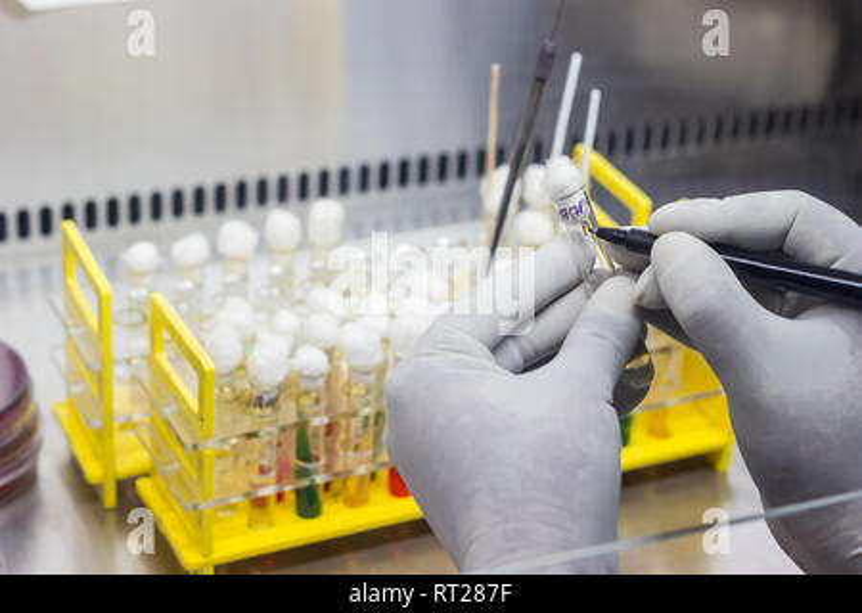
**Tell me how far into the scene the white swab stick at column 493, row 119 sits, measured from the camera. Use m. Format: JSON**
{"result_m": 1.201}

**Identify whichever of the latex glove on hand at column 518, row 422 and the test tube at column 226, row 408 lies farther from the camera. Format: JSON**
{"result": "test tube"}

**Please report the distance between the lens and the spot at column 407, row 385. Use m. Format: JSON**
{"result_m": 0.836}

